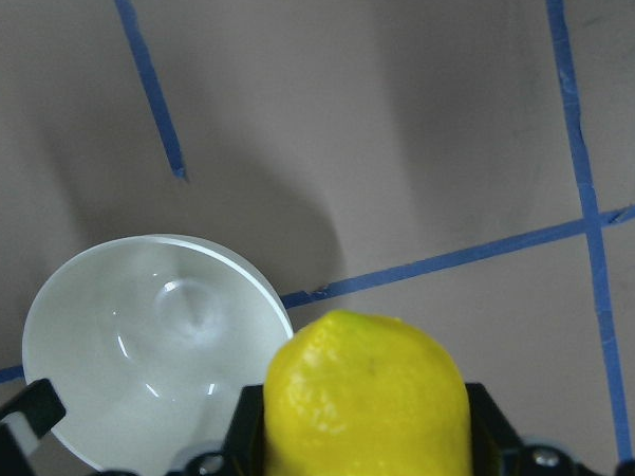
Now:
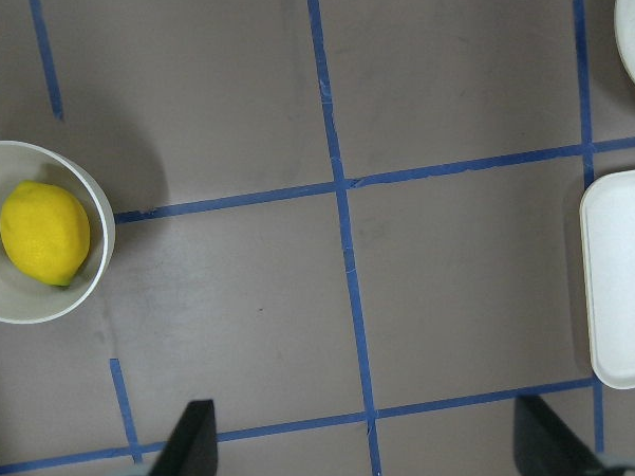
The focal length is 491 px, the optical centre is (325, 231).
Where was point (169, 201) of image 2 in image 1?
[347, 274]
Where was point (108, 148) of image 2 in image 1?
[253, 211]
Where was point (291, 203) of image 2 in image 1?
[520, 257]
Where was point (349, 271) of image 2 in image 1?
[606, 340]
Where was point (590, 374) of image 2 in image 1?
out of view
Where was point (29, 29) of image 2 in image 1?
[123, 53]
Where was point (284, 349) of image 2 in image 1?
hidden
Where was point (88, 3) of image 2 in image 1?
[205, 3]
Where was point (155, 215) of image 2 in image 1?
[328, 294]
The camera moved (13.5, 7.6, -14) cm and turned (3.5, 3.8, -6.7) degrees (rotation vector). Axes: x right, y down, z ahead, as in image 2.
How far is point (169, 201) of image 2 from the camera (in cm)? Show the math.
In image 1: (347, 274)
Lens distortion: small
Corrected for the turn = (347, 274) rotated by (-3.5, -3.8, 6.7) degrees = (308, 305)
Disparity in x = 308 - 169 = 139 px
Pixels from centre = 308 - 325 = -17 px
Depth = (focal length * move right - pixels from centre * move ahead) / disparity = (491 * 13.5 - (-17) * (-14)) / 139 = (6628.5 - 238) / 139 = 6390.5 / 139 = 46.0 cm
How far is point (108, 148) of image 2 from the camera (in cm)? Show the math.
In image 1: (253, 211)
Lens distortion: small
Corrected for the turn = (253, 211) rotated by (-3.5, -3.8, 6.7) degrees = (221, 231)
Disparity in x = 221 - 108 = 113 px
Pixels from centre = 221 - 325 = -104 px
Depth = (focal length * move right - pixels from centre * move ahead) / disparity = (491 * 13.5 - (-104) * (-14)) / 113 = (6628.5 - 1456) / 113 = 5172.5 / 113 = 45.8 cm
